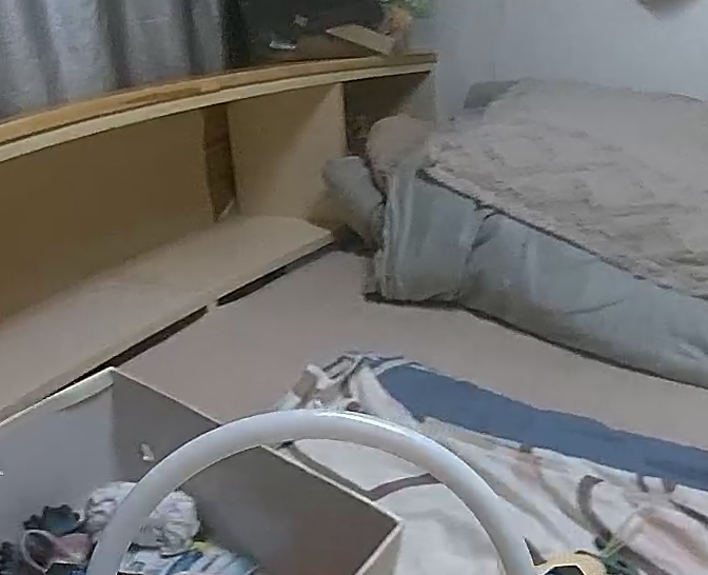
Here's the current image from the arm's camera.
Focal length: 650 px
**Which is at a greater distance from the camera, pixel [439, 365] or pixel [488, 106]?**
pixel [488, 106]

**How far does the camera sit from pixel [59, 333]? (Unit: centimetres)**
77

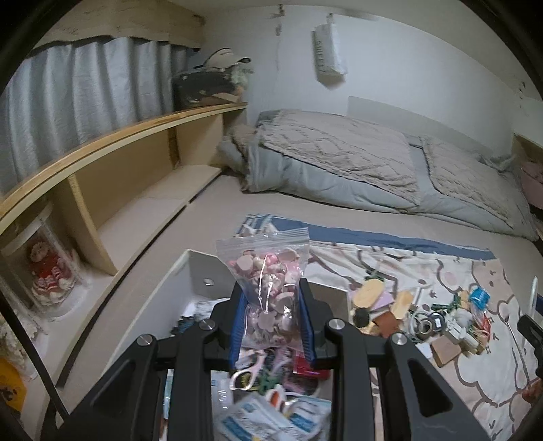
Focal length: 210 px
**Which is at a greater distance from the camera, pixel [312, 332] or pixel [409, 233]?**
pixel [409, 233]

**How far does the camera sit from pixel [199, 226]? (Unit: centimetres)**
58

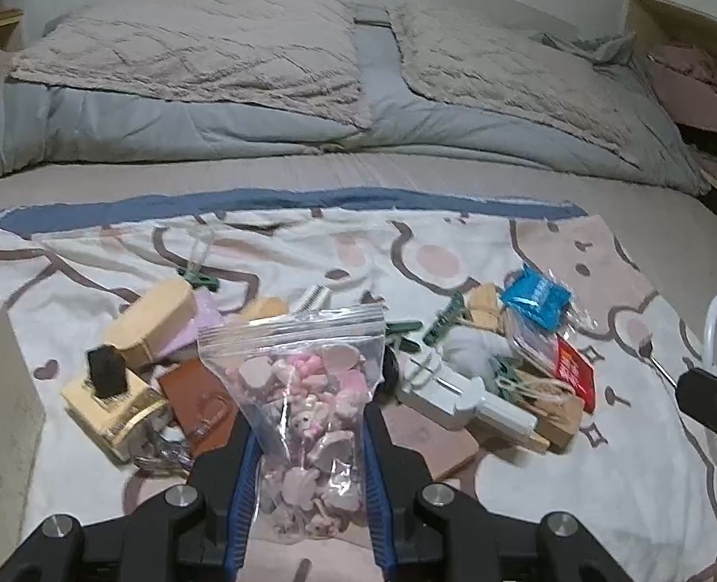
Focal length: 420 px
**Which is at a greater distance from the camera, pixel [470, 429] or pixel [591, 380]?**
pixel [591, 380]

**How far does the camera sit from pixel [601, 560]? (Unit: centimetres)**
5

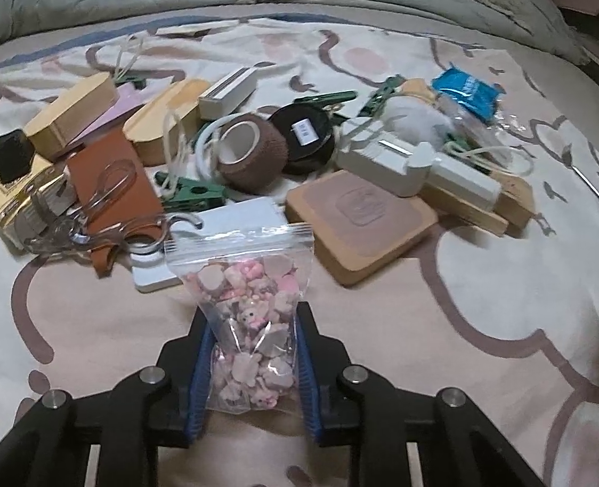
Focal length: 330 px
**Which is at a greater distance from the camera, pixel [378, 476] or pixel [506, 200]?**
pixel [506, 200]

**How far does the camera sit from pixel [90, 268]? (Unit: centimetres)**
15

